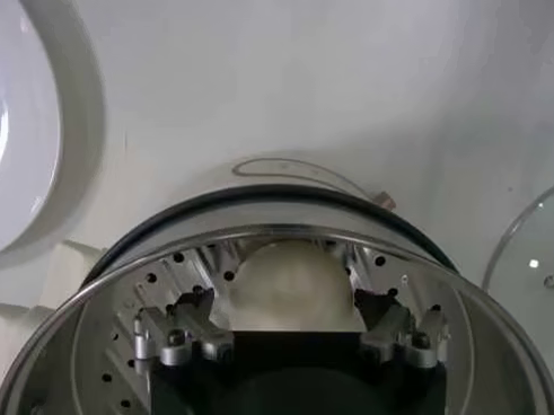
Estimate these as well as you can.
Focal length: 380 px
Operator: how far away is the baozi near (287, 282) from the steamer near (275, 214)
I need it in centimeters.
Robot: roughly 4.7 cm
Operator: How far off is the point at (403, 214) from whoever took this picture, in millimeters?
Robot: roughly 393 mm
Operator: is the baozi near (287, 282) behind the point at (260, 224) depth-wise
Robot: yes
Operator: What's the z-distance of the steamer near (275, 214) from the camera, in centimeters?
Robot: roughly 20.7 cm
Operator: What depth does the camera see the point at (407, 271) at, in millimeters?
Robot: roughly 258 mm
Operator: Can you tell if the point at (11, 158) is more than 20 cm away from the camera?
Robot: yes
